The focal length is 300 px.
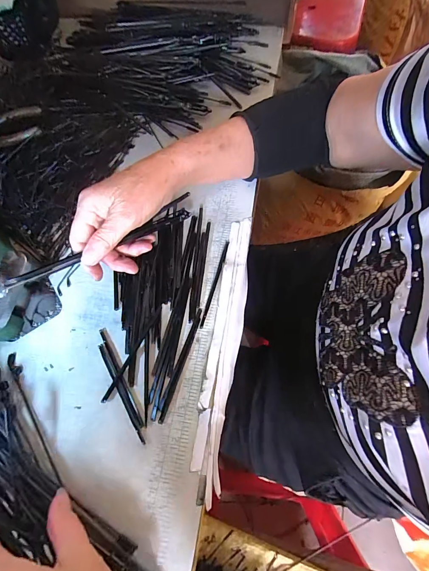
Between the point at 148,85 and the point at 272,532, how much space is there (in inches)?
41.54

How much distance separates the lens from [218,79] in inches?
15.76

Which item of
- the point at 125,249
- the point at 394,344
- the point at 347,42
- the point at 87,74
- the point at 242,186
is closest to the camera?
the point at 394,344

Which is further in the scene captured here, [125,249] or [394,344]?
[125,249]

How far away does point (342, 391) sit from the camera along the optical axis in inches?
9.97

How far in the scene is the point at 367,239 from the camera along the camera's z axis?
26.6 centimetres

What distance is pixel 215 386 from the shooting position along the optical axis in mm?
265

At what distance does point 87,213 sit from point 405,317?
0.267 m

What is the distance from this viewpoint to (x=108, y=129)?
38.7 cm

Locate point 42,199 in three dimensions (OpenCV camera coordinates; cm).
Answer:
(-19.8, -10.0, 34.2)

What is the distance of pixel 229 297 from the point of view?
300 mm

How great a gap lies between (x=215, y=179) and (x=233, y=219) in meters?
0.048

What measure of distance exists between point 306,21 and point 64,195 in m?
1.125

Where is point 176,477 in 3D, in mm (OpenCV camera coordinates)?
(-32, 159, 246)

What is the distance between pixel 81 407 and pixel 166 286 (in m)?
0.136

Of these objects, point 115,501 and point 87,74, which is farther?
point 87,74

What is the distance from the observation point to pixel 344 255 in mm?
288

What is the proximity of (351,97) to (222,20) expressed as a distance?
0.299 meters

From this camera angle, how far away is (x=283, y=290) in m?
0.524

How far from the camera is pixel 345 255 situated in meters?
0.286

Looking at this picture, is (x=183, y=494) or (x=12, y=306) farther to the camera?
(x=12, y=306)

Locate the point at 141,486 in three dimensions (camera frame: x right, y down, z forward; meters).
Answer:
(-0.060, 0.166, 0.246)

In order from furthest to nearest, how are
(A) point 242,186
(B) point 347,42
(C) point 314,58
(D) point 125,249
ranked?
(B) point 347,42 > (C) point 314,58 > (A) point 242,186 > (D) point 125,249
